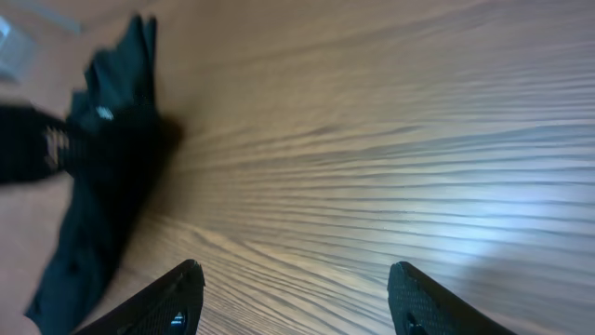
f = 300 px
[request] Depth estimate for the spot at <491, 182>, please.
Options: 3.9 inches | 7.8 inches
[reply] 7.8 inches
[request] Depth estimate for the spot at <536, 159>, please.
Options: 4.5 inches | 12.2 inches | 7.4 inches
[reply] 7.4 inches
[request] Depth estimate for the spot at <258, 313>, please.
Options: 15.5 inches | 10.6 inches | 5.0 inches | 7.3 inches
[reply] 10.6 inches
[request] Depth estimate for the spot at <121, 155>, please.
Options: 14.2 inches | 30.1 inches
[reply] 14.2 inches
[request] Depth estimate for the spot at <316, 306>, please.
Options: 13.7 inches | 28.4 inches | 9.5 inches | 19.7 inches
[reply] 9.5 inches
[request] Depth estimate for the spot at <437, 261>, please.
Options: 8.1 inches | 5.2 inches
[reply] 8.1 inches
